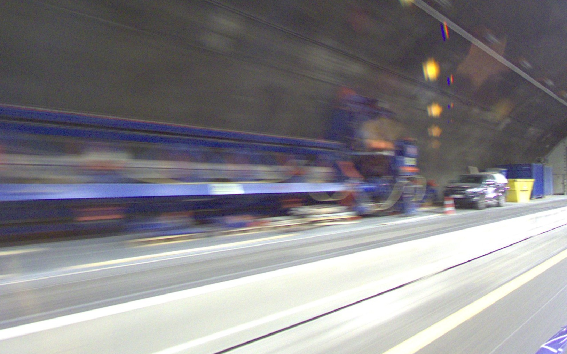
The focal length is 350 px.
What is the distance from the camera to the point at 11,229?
22.9 ft

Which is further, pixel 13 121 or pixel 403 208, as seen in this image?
pixel 403 208

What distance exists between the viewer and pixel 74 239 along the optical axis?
7.69 m

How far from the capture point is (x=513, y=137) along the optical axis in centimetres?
2849

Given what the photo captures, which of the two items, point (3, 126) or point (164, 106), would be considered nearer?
point (3, 126)

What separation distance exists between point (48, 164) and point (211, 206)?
171 inches

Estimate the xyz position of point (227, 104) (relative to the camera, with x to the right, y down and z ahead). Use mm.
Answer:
(-1843, -2295, 11240)

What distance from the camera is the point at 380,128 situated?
1444 centimetres

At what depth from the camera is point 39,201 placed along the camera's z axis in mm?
6282

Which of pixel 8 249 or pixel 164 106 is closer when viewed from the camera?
pixel 8 249

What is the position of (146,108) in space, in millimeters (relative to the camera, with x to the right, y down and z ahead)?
(-3899, -1877, 9712)

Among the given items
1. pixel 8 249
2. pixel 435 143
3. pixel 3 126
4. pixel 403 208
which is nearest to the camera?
pixel 3 126

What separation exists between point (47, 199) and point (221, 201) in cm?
464

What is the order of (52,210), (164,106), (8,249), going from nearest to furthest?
(8,249), (52,210), (164,106)

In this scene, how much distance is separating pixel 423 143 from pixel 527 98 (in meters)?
9.33

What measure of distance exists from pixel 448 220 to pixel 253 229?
7041 millimetres

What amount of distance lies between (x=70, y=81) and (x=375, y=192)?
406 inches

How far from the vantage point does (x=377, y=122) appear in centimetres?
1410

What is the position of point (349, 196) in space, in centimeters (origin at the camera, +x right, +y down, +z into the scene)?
(223, 63, 1177)

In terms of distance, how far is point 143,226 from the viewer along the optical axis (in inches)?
303

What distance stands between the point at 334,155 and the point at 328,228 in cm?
327

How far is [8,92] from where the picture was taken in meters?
7.67

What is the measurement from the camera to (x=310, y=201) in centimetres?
1286
